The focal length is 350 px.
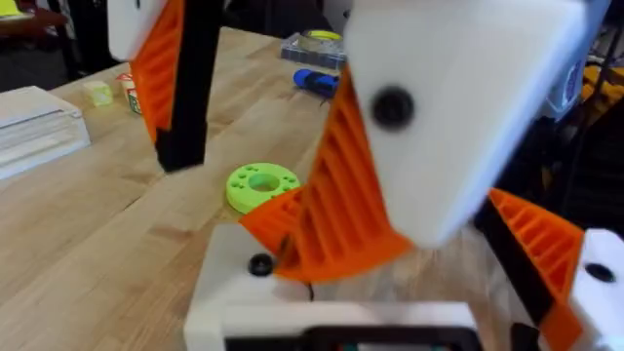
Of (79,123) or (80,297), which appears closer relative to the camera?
(80,297)

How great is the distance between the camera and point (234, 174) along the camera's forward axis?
436 mm

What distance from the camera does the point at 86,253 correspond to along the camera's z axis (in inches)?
13.39

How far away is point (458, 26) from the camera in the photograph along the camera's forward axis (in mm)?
73

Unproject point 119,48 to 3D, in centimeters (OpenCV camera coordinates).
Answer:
(-9.2, -6.3, 17.1)

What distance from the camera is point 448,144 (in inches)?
3.15

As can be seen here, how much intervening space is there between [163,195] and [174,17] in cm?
29.6

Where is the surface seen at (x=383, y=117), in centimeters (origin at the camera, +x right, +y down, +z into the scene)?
(1.9, -1.5, 8.9)

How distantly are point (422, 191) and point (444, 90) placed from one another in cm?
2.4

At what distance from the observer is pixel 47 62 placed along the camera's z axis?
2669 millimetres

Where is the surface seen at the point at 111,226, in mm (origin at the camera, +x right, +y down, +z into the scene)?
(-206, 50, 370)

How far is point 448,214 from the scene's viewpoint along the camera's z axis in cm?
8.4

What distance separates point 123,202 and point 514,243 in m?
0.39

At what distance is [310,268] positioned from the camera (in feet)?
0.41

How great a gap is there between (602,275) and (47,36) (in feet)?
11.98

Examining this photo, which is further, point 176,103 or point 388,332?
point 176,103

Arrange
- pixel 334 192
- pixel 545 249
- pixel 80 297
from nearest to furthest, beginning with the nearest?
1. pixel 334 192
2. pixel 545 249
3. pixel 80 297

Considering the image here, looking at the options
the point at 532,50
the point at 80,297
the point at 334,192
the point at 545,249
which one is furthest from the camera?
the point at 80,297

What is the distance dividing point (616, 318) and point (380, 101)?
112 mm

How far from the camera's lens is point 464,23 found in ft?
0.24

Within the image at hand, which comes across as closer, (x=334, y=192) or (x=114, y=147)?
(x=334, y=192)

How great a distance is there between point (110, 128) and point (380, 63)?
540 millimetres

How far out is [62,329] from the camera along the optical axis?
0.915 ft
